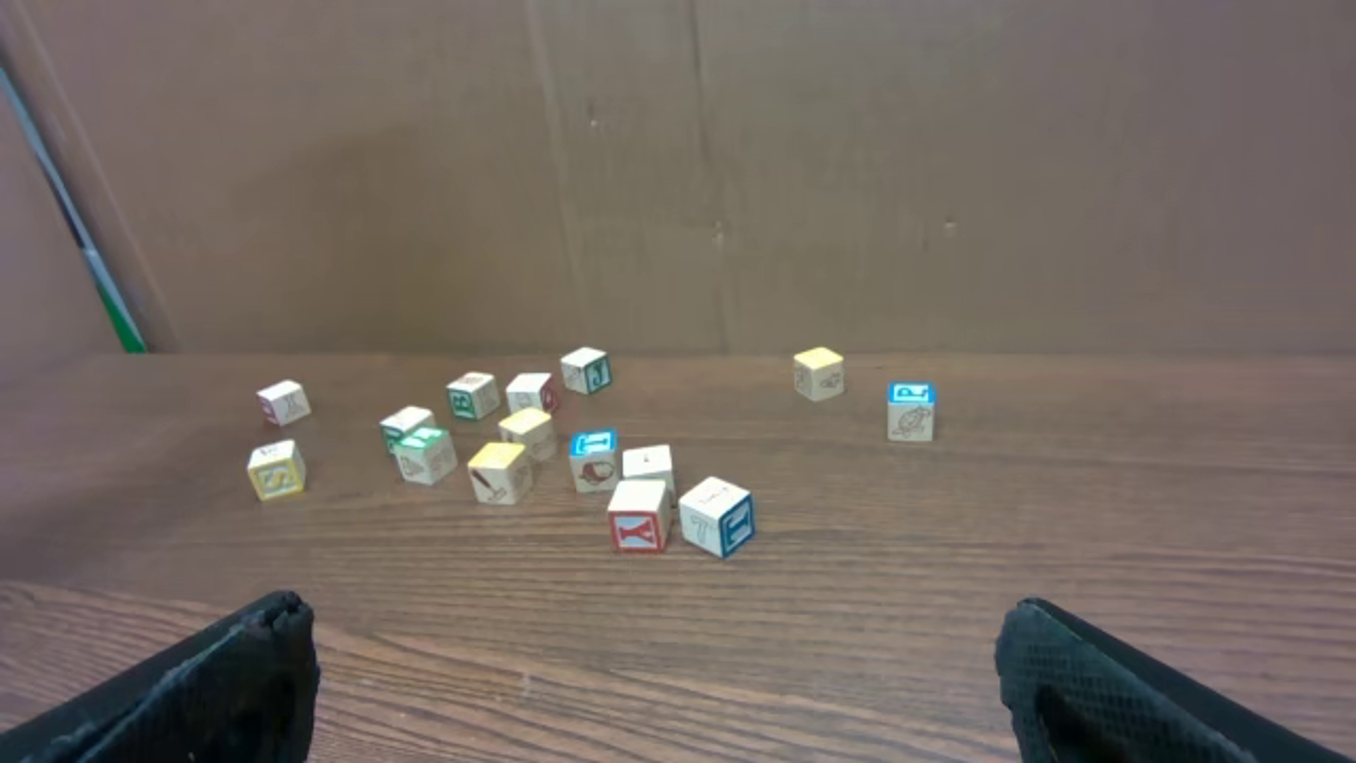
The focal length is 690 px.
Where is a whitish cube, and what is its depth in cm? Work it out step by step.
Position in the image: (276, 458)
Edge pixels: (252, 476), (303, 463)
Span in the image = √((303 - 252)² + (476 - 463)²) = 53 px
True span ≈ 3.6 cm
Distance from the camera = focal length · true span / span in the image = 690 · 3.6 / 53 = 46.9 cm
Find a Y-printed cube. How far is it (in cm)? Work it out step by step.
Position in the image: (717, 501)
Edge pixels: (717, 480), (717, 556)
Span in the image = 556 - 480 = 76 px
True span ≈ 4.3 cm
Distance from the camera = focal length · true span / span in the image = 690 · 4.3 / 76 = 39.0 cm
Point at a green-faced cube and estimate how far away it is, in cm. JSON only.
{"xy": [585, 369], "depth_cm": 59.8}
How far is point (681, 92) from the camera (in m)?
0.565
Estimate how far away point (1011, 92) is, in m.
0.497
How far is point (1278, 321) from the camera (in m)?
0.514
